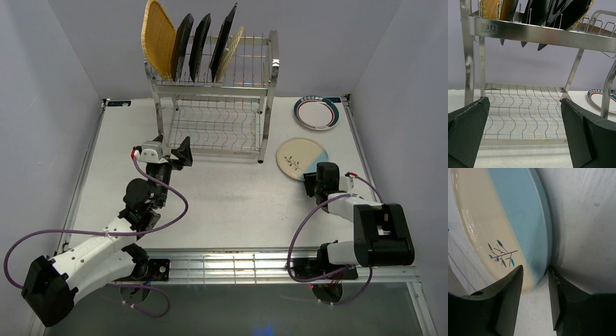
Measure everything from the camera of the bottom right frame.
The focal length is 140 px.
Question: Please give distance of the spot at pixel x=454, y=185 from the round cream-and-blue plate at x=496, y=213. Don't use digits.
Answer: thirteen centimetres

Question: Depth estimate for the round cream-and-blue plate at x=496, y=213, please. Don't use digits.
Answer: eighteen centimetres

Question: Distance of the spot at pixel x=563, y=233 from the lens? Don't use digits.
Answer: twelve centimetres

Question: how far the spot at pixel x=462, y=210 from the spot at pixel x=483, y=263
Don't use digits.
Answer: eleven centimetres

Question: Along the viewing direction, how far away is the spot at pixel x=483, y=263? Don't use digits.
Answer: twenty-eight centimetres

